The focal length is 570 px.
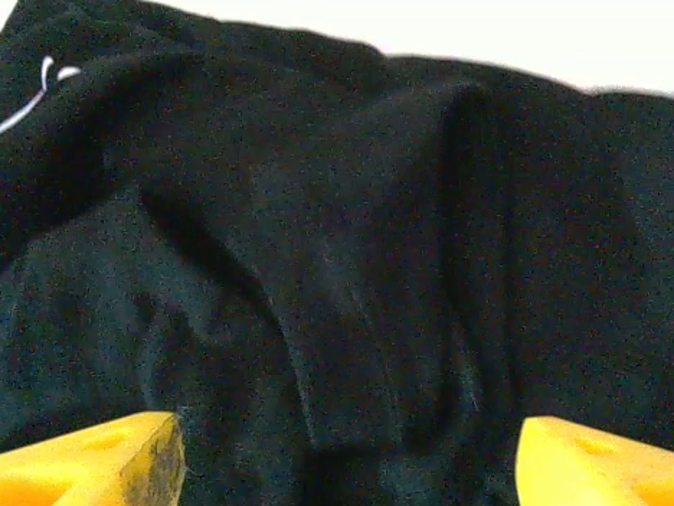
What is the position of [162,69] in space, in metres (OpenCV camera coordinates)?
(-0.062, -0.065, 0.199)

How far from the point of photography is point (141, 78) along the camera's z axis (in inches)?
7.81

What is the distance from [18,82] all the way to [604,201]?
9.91 inches

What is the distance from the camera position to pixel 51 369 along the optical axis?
190 mm

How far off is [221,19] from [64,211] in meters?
0.104

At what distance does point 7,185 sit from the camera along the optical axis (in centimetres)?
20.1

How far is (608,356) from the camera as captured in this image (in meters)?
0.142

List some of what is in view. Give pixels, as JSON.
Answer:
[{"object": "folded sleeve", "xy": [360, 254]}]

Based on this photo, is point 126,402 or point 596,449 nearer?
point 596,449

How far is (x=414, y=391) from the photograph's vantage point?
0.151 m

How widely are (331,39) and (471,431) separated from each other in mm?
142

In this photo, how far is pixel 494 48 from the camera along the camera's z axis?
175mm

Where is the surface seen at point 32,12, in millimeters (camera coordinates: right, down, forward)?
(-146, -115, 267)

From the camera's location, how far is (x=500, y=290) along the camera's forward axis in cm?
15.7

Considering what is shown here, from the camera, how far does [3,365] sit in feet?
0.644

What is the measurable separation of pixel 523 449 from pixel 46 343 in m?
0.159

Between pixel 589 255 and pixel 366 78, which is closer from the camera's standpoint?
pixel 589 255

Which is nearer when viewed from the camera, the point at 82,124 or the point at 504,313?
the point at 504,313
